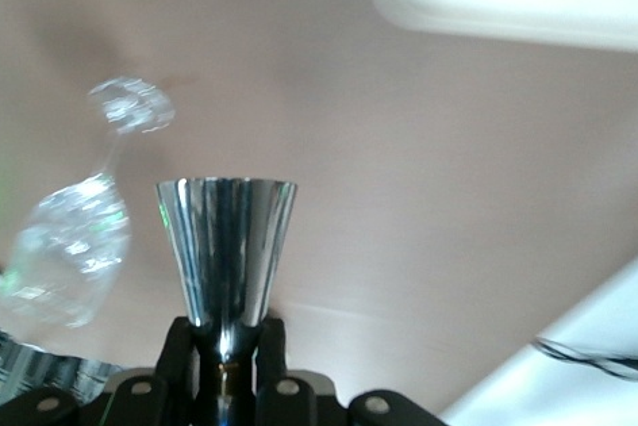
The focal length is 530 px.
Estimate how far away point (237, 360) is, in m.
0.138
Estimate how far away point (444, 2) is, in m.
0.326
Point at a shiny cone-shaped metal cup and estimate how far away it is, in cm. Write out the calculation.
Pixel: (226, 225)
Edge pixels: (226, 179), (226, 363)
Span in the image = 363 - 179 = 184 px
Physical span: about 4.9 cm
Depth = focal length * physical span / span in the image = 530 * 4.9 / 184 = 14.1 cm
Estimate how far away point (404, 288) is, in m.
0.694
